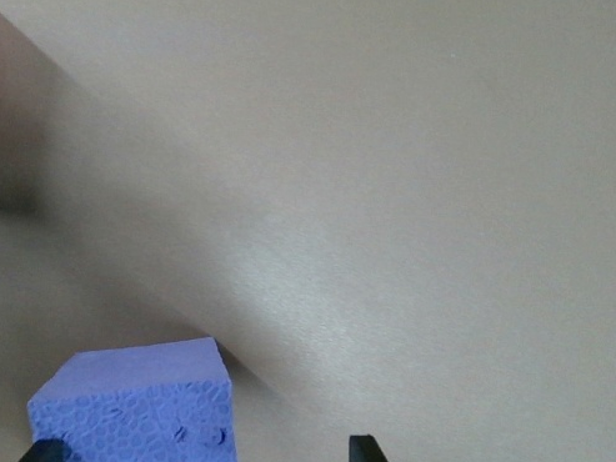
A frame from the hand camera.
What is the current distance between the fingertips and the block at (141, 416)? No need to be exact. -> 31 mm
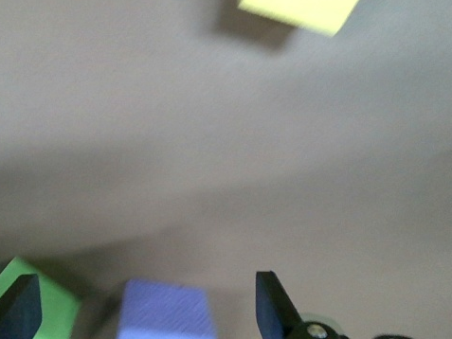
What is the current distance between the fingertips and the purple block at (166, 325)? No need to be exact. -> 84 mm
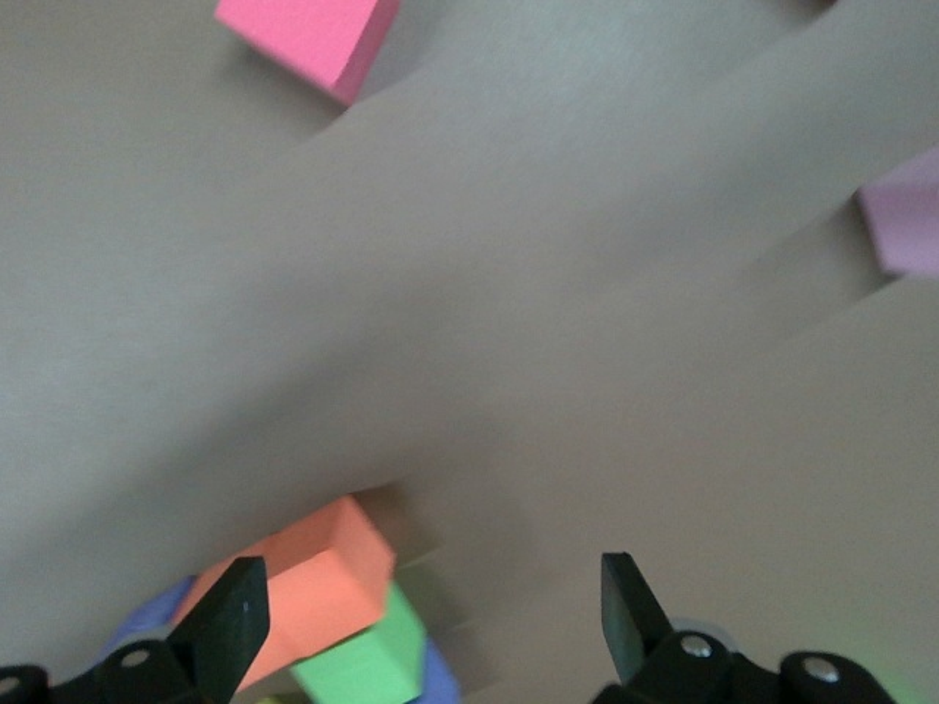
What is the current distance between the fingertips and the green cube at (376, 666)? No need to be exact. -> 241 mm
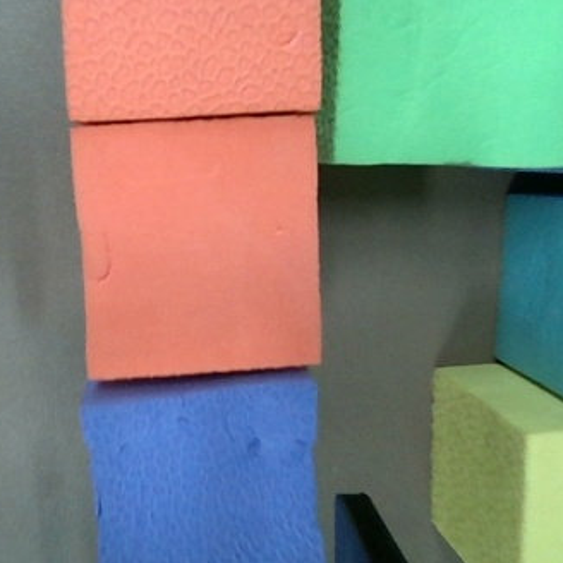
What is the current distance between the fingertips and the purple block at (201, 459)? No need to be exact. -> 19 mm
